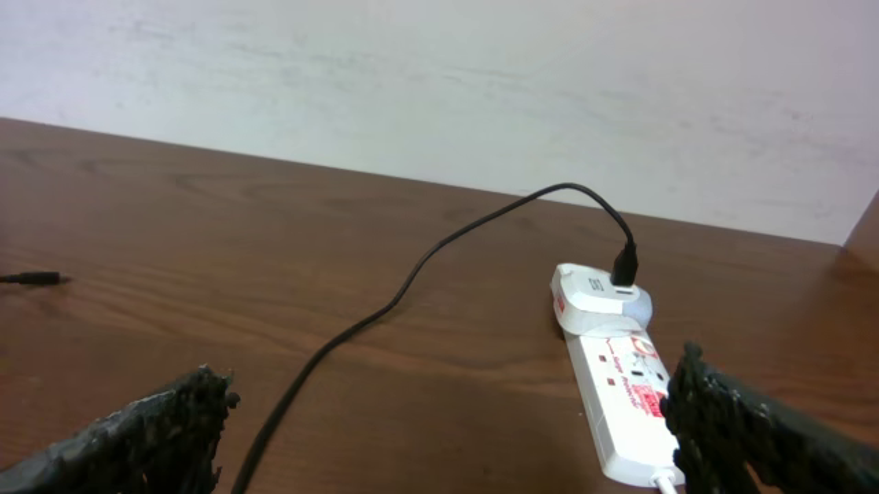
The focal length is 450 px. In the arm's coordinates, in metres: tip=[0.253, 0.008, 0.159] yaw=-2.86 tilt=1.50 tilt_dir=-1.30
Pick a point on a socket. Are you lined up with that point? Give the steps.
Socket: pixel (621, 398)
Spot straight below the gripper: below the picture
Gap right in the picture ≈ 0.137 m
Gap up in the picture ≈ 0.142 m
Picture right, in the arm's axes = (cos(yaw), sin(yaw)) = (cos(-2.86), sin(-2.86)) = (-0.961, -0.278)
Picture up, in the arm's axes = (-sin(yaw), cos(yaw)) = (0.278, -0.961)
Move = gap right × picture right + gap up × picture up = 0.137 × (-0.961, -0.278) + 0.142 × (0.278, -0.961) = (-0.092, -0.175) m
New position = tip + move = (0.253, 0.008) + (-0.092, -0.175) = (0.161, -0.167) m
Length of the move = √((-0.092)² + (-0.175)²) = 0.198 m
Lined up (within 0.02 m)? 0.198 ≥ 0.02, so no
